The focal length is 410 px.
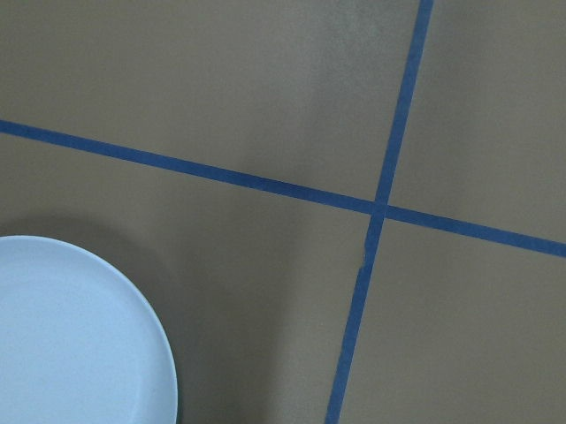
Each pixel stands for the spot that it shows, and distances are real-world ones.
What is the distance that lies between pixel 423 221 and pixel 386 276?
0.05 metres

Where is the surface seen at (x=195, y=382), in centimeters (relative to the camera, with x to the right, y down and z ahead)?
(-6.8, 13.0, 31.0)

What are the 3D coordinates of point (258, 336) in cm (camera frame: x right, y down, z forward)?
(-1.9, 9.5, 30.7)

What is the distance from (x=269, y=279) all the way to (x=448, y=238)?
137 millimetres

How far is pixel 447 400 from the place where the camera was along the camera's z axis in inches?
11.75

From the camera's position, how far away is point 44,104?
32.2 cm

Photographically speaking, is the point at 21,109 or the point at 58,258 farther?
the point at 21,109

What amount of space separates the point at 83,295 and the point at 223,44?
21.9cm

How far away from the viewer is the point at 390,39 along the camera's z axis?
0.31 m

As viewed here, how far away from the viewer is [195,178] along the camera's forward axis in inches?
12.35

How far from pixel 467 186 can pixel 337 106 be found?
0.372 ft

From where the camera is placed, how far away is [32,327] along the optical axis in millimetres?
311

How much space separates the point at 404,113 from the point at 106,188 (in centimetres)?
23.5

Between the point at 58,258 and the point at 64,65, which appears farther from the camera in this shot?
the point at 64,65

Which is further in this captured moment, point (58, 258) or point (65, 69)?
point (65, 69)

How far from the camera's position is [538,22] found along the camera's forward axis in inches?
11.93

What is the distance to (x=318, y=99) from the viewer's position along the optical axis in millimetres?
310

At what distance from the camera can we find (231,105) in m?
0.31

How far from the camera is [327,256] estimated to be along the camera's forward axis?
0.31 meters

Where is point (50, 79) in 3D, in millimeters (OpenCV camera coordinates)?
(-184, -104, 323)

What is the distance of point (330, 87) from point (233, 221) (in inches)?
4.92
